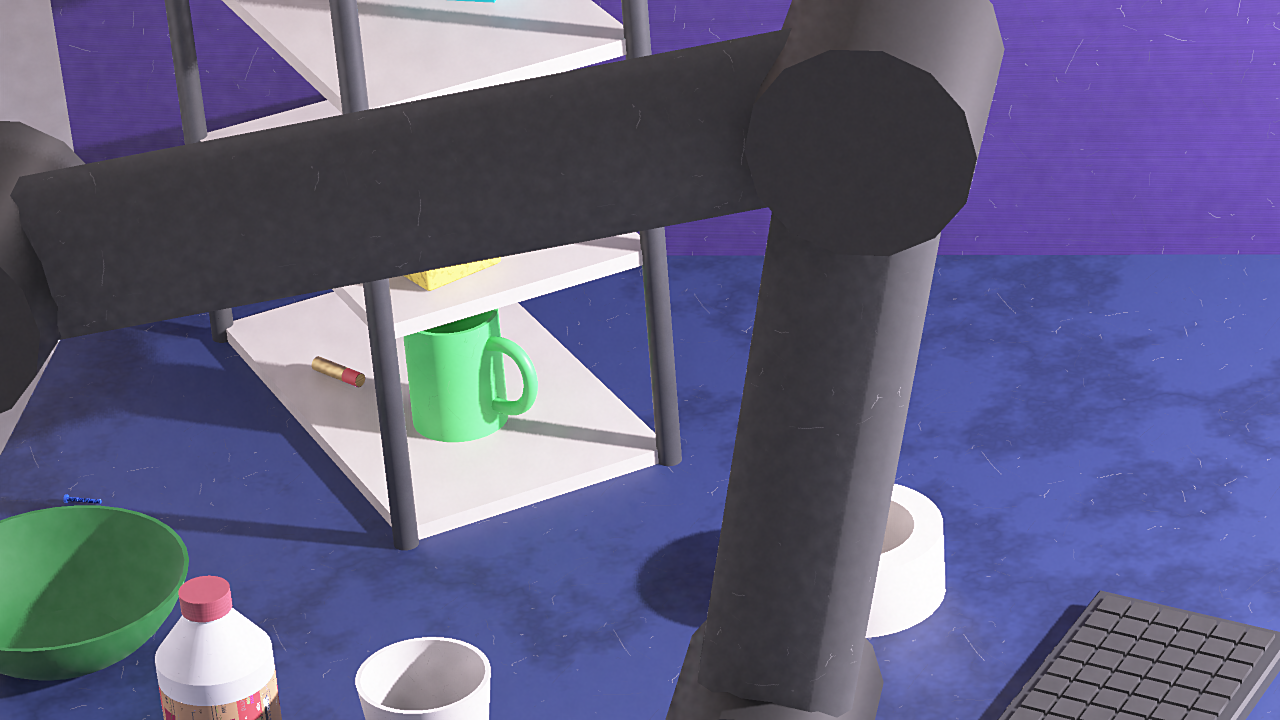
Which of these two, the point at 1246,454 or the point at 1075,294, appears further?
the point at 1075,294

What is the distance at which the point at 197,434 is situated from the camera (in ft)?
8.945

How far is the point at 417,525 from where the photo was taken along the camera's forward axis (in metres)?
2.580

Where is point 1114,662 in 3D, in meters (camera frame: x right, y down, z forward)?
(0.289, 0.184, 2.374)

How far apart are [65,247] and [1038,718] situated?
0.759m

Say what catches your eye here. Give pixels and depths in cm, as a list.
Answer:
- bottle (215,660): 227.2 cm
- bowl (83,588): 254.3 cm

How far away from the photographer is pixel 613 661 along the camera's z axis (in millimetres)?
2443

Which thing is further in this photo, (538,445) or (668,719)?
(538,445)

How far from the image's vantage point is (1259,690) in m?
2.351

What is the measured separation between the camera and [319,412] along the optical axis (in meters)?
2.720

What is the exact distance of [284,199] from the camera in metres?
1.817

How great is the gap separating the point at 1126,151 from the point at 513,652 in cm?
65.7

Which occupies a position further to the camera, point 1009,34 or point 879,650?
point 1009,34

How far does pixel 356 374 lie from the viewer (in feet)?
8.996

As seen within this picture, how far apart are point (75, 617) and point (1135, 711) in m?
0.691

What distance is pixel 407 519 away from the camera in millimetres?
2563

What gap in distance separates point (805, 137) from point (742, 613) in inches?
11.09

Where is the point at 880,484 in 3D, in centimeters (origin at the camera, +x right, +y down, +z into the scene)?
(11.7, 6.1, 190.1)
